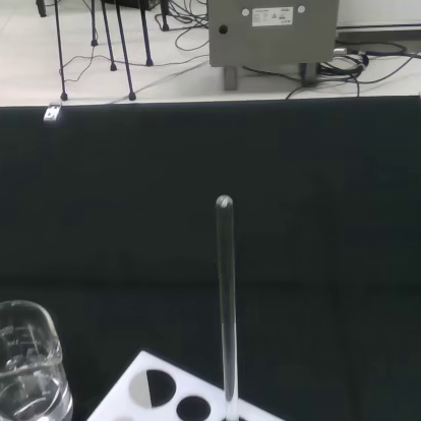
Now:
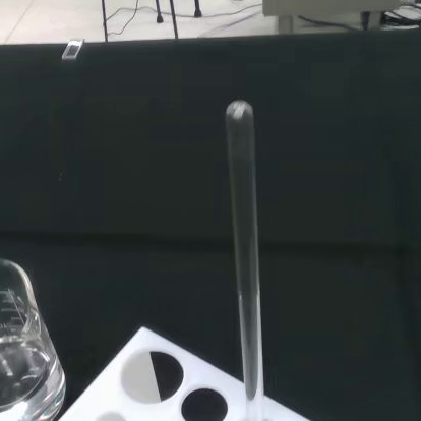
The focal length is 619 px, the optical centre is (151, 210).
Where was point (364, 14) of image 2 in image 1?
[301, 65]
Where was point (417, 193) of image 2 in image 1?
[347, 239]
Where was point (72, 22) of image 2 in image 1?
[30, 69]
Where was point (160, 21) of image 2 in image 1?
[114, 69]
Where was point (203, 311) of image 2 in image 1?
[181, 339]
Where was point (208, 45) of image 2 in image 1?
[171, 110]
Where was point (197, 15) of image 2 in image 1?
[149, 64]
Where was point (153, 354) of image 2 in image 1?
[149, 372]
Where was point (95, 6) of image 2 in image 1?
[51, 54]
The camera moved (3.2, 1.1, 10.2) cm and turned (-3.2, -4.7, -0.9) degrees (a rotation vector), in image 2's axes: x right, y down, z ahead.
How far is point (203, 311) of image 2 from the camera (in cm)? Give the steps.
Same point in image 1: (181, 339)
Lens distortion: small
Corrected for the turn = (181, 339) rotated by (3.2, 4.7, 0.9) degrees = (230, 305)
Shift in x = 230 − 203 = 27 px
Pixels from centre = 230 − 151 = 79 px
Depth = (focal length × move right − pixels from centre × move ahead) / shift = (619 × 3.2 − 79 × 10.2) / 27 = (1980.8 − 805.8) / 27 = 1175 / 27 = 43.5 cm
